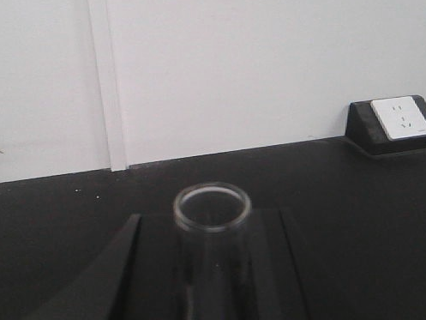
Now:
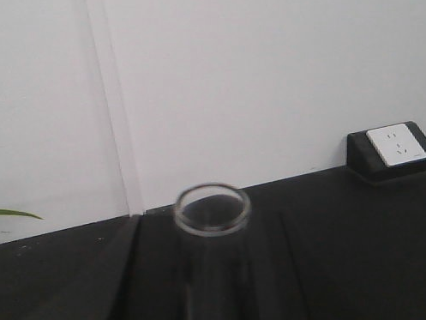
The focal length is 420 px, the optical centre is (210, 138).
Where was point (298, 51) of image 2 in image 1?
[309, 5]
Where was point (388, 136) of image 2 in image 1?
[393, 108]
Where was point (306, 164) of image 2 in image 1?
[303, 131]
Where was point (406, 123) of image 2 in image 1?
[413, 97]
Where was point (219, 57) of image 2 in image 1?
[223, 4]
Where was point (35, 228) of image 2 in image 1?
[6, 172]
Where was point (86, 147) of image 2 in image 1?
[67, 91]
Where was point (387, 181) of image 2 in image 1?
[387, 155]
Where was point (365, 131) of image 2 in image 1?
[369, 101]
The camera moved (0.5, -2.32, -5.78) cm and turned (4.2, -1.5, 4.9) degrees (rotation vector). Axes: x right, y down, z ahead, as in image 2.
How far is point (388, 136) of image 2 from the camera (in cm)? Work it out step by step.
Same point in image 1: (393, 108)
Lens distortion: small
Without the rotation = (393, 108) rotated by (-4.2, 1.5, -4.9) degrees = (404, 123)
Parallax in x = 404 - 388 = 16 px
Pixels from centre = 404 - 210 = 194 px
Depth = (focal length * move right - pixels from centre * move ahead) / parallax = (420 * 0.5 - 194 * (-5.78)) / 16 = (210 - (-1121.32)) / 16 = 1331.32 / 16 = 83.2 cm
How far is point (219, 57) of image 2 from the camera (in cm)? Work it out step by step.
Same point in image 1: (223, 4)
Lens distortion: small
Without the rotation = (223, 4) rotated by (-4.2, 1.5, -4.9) degrees = (224, 36)
Parallax in y = 36 - 57 = -21 px
Pixels from centre = 36 - 138 = -102 px
Depth = (focal length * move down - pixels from centre * move ahead) / parallax = (420 * (-2.32) - (-102) * (-5.78)) / (-21) = (-974.4 - 589.56) / (-21) = -1563.96 / (-21) = 74.5 cm
